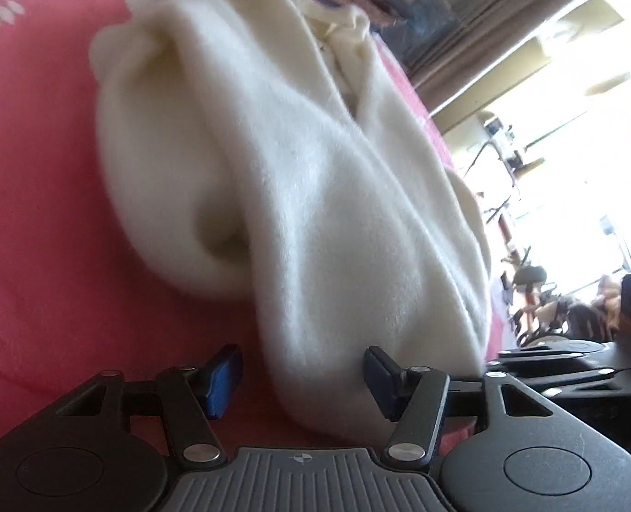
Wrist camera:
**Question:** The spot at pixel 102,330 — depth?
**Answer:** 9.3 cm

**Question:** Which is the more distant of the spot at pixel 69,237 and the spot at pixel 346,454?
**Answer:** the spot at pixel 69,237

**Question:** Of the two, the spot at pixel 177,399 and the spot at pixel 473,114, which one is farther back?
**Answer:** the spot at pixel 473,114

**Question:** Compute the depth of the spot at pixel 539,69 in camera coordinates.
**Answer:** 135.8 cm

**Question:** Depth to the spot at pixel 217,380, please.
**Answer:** 9.5 cm

